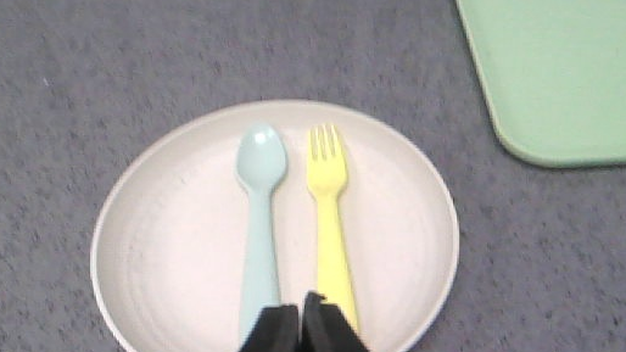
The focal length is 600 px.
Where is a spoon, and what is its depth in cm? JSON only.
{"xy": [262, 158], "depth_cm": 37.7}
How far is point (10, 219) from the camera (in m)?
0.37
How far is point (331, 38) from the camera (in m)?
0.46
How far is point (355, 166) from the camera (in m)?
0.38
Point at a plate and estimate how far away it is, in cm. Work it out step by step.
Pixel: (167, 253)
Edge pixels: (91, 269), (455, 212)
Size in the image = sqrt((455 - 91)^2 + (269 - 212)^2) = 368 px
True size ≈ 19.6 cm
Depth = focal length * true size / size in the image = 600 * 19.6 / 368 = 32.0 cm
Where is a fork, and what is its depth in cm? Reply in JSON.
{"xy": [327, 166], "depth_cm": 37.3}
